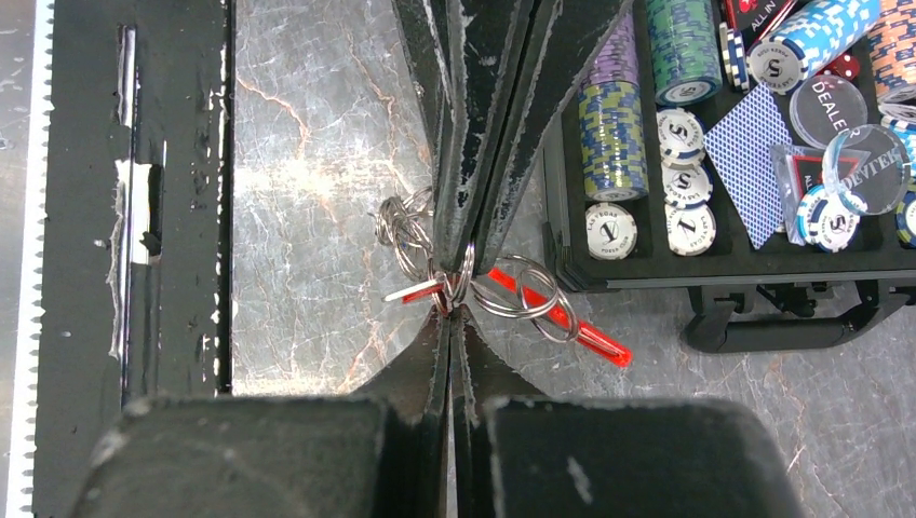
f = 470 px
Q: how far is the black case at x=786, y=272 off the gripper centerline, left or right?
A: 20.9 cm to the right or so.
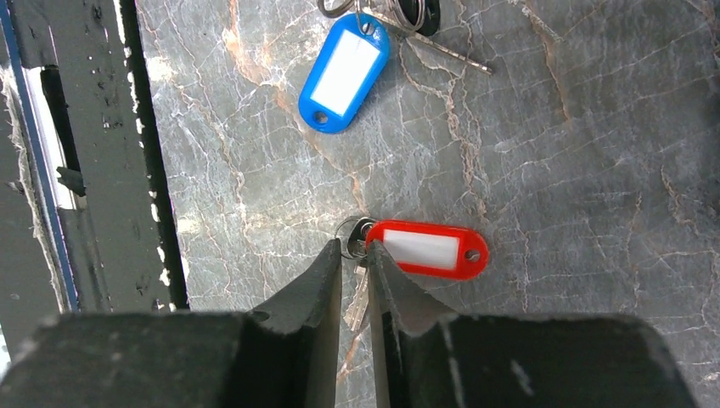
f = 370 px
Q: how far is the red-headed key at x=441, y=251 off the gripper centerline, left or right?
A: 3.4 cm to the right or so.
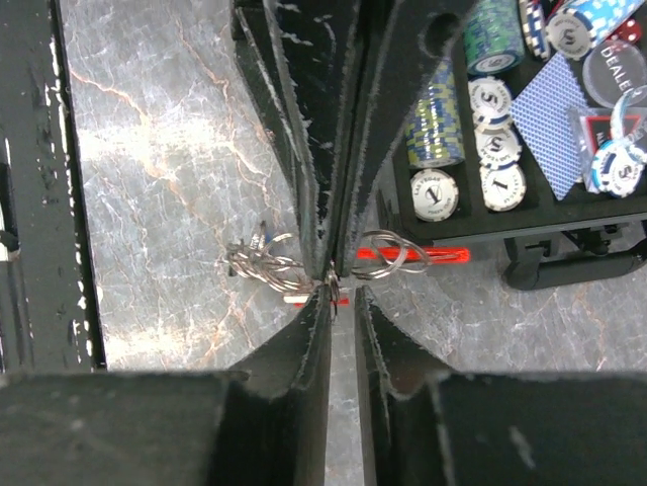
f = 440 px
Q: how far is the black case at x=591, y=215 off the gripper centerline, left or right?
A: 18.2 cm to the right or so.
